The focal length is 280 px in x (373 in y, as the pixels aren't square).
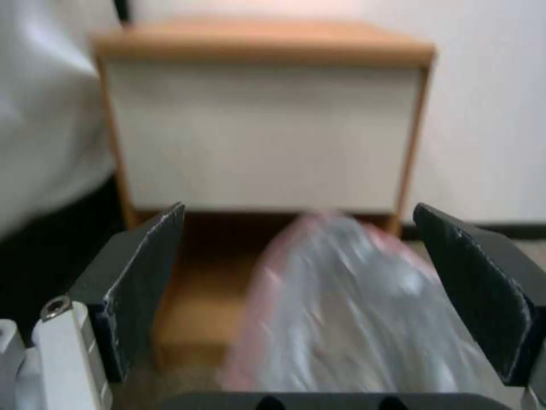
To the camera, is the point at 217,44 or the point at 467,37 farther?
the point at 467,37

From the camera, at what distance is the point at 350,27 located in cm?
45.4

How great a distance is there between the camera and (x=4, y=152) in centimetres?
25.8

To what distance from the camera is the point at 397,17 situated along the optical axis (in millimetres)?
594

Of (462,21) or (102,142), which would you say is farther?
(462,21)

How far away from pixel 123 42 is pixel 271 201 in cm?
21.6

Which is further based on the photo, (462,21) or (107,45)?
(462,21)

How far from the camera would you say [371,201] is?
1.226 ft

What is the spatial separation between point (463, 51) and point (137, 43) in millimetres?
675

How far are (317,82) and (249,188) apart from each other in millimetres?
130

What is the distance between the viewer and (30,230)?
30.2 cm

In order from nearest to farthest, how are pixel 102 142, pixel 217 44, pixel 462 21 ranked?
pixel 217 44
pixel 102 142
pixel 462 21

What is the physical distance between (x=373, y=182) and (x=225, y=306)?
0.338 metres

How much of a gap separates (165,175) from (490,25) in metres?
0.713

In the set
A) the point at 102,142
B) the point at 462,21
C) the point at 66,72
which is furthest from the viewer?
the point at 462,21

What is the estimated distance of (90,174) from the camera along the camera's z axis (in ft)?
1.256

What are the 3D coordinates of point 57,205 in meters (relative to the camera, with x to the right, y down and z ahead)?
(-0.260, 0.001, 0.329)

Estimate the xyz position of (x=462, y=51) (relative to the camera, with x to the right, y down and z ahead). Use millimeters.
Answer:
(427, -259, 619)

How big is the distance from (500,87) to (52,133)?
0.874 m

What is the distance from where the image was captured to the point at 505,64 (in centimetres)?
63.0

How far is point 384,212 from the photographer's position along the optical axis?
38.3cm

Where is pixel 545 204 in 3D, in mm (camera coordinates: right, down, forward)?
(766, 0, 771)

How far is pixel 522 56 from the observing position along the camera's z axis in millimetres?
623
